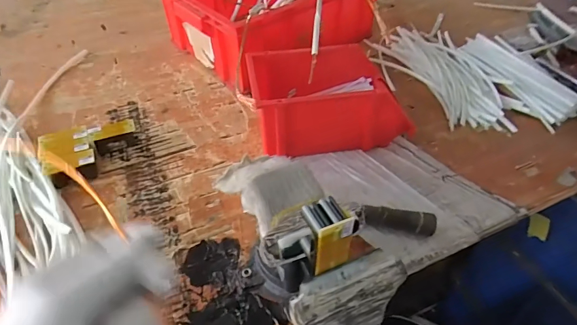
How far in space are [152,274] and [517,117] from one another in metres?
0.719

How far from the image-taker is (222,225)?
0.534 meters

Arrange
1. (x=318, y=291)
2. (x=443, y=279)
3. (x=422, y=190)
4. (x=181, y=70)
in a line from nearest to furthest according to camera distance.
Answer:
(x=318, y=291) < (x=422, y=190) < (x=181, y=70) < (x=443, y=279)

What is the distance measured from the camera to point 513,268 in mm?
878

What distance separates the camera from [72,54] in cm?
91.2

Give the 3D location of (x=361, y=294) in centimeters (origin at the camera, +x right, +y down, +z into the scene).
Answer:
(6.2, 11.2, 33.4)

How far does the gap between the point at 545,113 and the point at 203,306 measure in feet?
2.234

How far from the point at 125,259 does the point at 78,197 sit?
0.379 meters

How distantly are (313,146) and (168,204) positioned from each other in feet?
0.785

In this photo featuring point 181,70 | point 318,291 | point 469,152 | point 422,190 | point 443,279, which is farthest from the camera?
point 443,279

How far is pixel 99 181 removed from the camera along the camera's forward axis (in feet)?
1.952

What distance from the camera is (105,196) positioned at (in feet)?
1.887

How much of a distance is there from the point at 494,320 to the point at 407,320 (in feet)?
1.092

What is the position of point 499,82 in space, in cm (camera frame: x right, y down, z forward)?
(42.3, -16.1, 78.4)

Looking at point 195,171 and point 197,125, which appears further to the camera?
point 197,125

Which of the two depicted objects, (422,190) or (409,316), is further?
(409,316)

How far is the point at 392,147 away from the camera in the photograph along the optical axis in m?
0.652

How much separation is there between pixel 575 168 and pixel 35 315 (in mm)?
750

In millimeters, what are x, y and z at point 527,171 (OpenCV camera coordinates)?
(381, 14, 623)

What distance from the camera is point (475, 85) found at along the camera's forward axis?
2.538ft

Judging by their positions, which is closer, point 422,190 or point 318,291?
point 318,291

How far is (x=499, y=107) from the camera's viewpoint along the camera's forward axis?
2.395ft

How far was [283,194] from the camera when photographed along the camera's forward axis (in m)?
0.423
